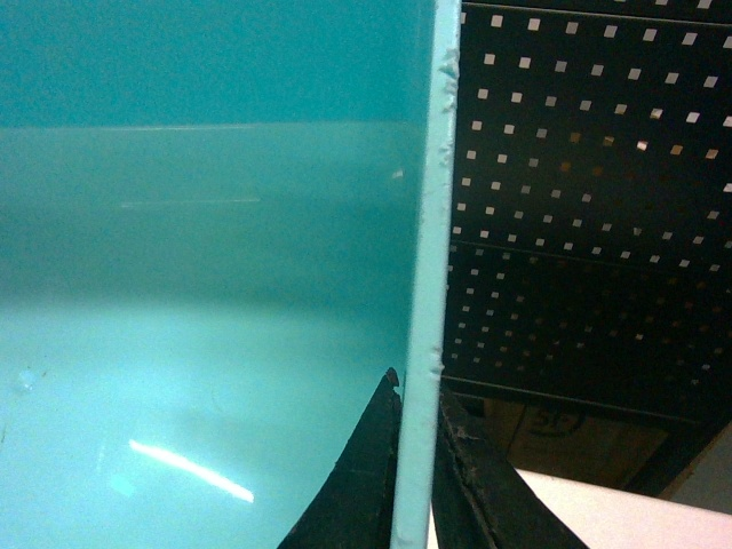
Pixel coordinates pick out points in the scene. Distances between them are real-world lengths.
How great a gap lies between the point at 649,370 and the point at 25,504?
78.0 cm

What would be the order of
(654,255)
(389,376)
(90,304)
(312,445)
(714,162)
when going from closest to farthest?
(389,376) < (312,445) < (90,304) < (714,162) < (654,255)

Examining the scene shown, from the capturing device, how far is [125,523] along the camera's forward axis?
0.510 ft

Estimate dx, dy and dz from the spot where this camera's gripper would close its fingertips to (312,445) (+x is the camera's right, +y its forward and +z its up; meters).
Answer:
(-0.029, 0.050, -0.031)

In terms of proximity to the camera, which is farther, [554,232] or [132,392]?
[554,232]

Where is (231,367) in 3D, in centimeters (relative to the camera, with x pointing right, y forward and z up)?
(-5.0, 16.0, -3.0)

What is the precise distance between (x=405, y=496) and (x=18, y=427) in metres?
0.164

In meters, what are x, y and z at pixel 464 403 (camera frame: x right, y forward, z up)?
(0.167, 0.828, -0.217)

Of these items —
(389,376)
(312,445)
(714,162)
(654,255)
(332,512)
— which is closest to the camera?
(332,512)

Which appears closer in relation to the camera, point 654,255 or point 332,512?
point 332,512

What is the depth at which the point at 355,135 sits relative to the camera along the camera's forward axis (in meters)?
0.169

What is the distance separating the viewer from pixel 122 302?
0.559 feet

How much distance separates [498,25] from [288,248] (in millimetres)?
418

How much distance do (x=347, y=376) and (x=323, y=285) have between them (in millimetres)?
33

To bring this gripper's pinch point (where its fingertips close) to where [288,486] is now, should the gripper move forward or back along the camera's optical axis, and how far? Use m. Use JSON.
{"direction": "forward", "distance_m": 0.048}

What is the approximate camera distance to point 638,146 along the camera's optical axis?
511mm

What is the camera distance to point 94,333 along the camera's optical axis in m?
0.169

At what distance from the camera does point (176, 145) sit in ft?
0.582

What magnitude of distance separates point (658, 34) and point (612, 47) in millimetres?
41

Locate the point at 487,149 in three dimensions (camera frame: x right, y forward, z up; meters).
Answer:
(0.137, 0.545, 0.161)

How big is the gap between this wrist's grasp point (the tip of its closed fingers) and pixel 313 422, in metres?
0.063

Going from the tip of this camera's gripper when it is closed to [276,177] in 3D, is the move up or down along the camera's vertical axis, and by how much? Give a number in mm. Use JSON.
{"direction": "up", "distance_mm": 63}

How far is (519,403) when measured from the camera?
0.806 meters

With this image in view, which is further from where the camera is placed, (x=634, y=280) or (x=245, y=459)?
(x=634, y=280)

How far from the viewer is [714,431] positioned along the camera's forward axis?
2.495 ft

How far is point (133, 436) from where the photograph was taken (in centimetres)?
16.1

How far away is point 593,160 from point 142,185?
0.505 m
